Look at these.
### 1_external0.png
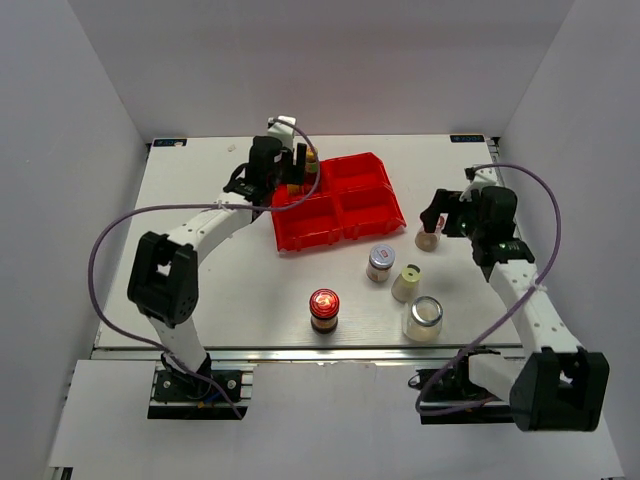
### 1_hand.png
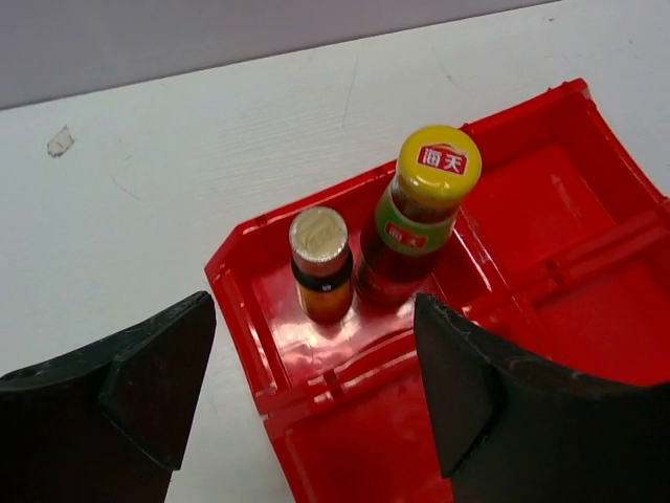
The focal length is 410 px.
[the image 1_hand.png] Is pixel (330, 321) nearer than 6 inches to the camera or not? no
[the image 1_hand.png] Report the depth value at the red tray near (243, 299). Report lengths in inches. ~12 inches
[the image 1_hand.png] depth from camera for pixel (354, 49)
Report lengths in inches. ~16 inches
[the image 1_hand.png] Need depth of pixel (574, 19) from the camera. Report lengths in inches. ~17 inches
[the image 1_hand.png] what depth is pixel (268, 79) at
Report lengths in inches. ~16 inches
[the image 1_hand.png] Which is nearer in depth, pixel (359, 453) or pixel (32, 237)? pixel (359, 453)
